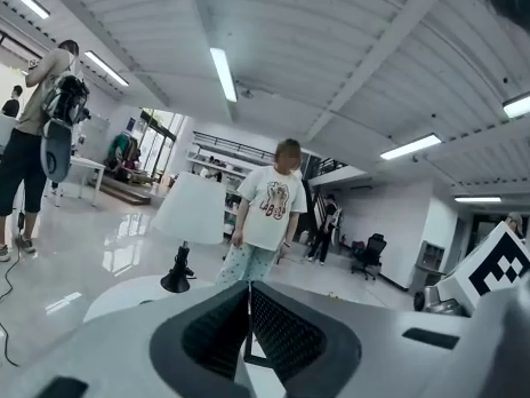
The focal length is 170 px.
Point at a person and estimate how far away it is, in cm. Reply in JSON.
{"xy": [266, 207], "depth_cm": 123.8}
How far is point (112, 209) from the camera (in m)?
2.802
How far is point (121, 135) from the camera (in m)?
3.994
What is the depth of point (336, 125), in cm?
301.7
